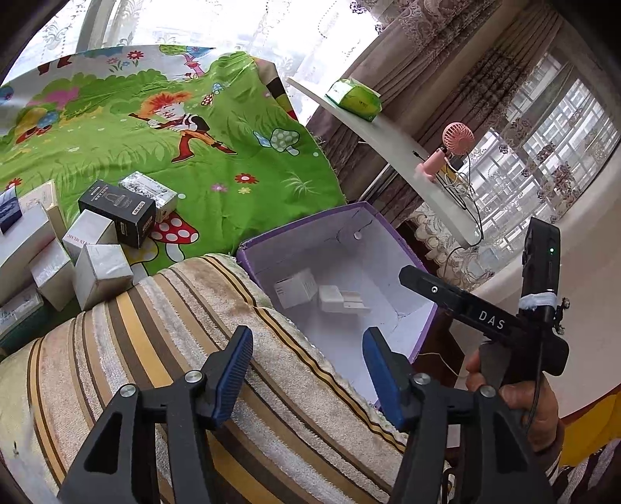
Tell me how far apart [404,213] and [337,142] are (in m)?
0.699

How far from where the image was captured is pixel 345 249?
20.53 inches

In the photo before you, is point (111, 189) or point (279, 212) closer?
point (111, 189)

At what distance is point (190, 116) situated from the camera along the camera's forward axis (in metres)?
0.367

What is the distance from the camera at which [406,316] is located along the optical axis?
0.472 m

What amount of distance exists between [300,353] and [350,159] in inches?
49.25

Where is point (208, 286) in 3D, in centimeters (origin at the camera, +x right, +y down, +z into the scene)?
(-6.8, 1.3, 15.7)

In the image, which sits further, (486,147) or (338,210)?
(486,147)

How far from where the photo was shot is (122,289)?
14.8 centimetres

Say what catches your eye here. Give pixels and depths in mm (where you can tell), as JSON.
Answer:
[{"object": "grey-white cube carton", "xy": [103, 273], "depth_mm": 127}, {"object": "purple box", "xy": [248, 252]}, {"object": "silver-patterned carton", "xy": [150, 192]}, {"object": "cream plastic holder", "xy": [342, 301], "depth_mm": 394}, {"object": "striped cushion", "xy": [194, 330], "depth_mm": 124}, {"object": "white carton", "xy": [295, 289], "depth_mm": 347}]

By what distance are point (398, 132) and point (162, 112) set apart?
825mm

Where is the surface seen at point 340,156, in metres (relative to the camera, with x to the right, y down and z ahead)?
(0.175, -0.575, 1.131)

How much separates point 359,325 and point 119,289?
1.250ft

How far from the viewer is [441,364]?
1.145 m

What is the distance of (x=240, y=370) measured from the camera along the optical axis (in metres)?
0.096

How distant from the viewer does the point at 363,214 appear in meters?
0.467

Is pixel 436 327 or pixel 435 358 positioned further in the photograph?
pixel 436 327

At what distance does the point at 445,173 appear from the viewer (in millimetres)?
780
